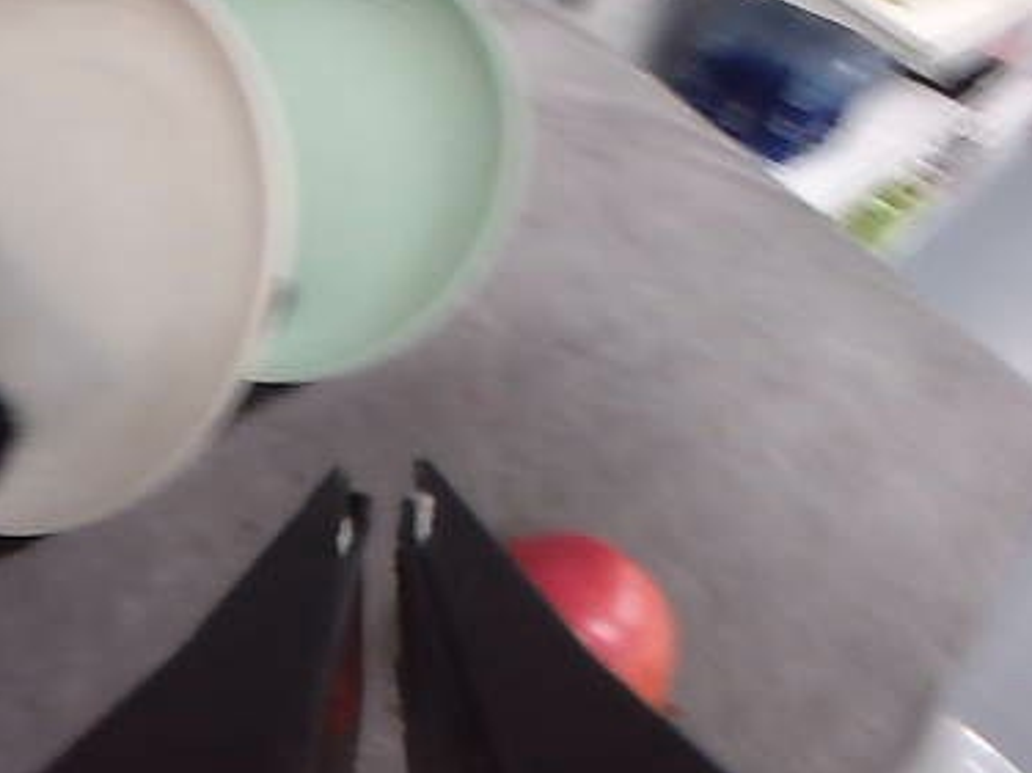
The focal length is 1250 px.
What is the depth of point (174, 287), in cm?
42.8
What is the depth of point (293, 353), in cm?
53.5
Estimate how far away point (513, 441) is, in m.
0.62
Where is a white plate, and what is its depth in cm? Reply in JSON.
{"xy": [56, 215], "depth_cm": 45.0}
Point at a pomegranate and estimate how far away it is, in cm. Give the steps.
Position in the image: (598, 609)
Opposite edges: (552, 534), (672, 674)
Size in the image = √((672 - 552)² + (674 - 534)²) = 184 px
Actual size ≈ 6.6 cm
Depth = focal length · actual size / size in the image = 1250 · 6.6 / 184 = 44.8 cm
